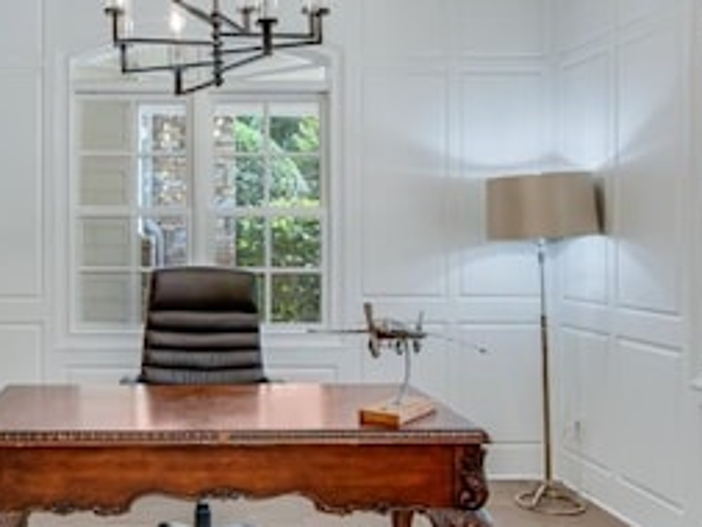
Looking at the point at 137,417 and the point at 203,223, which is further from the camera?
the point at 203,223

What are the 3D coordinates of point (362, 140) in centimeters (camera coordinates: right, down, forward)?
(4, -66, 453)

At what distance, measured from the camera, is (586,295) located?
4.45m

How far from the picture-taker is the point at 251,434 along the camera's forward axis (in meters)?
2.29

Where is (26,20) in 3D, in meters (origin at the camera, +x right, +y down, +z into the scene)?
(-1.70, -1.28, 4.14)

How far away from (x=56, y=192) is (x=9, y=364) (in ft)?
3.08

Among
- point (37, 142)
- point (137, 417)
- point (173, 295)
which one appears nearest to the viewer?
point (137, 417)

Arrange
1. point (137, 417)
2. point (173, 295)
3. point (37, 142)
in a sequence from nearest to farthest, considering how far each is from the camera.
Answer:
point (137, 417)
point (173, 295)
point (37, 142)

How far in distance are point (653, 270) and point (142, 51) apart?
2.71 meters

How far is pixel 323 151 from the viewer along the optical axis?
4.59 meters

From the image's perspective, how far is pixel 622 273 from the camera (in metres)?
4.13

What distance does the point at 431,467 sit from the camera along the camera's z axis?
2401mm

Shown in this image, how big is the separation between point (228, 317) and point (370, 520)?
45.6 inches

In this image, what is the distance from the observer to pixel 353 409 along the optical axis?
8.64 ft

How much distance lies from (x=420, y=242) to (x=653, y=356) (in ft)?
4.06

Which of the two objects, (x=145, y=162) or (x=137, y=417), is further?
(x=145, y=162)

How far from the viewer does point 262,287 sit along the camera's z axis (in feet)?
15.0

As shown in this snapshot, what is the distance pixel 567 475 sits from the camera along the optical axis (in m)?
4.64

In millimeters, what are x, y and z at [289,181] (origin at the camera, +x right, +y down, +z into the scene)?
(-349, -449, 4581)

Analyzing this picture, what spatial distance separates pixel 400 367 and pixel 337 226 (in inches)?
31.8

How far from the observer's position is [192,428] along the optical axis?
2.29m

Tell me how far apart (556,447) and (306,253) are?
63.6 inches

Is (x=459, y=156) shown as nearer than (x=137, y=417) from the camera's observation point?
No
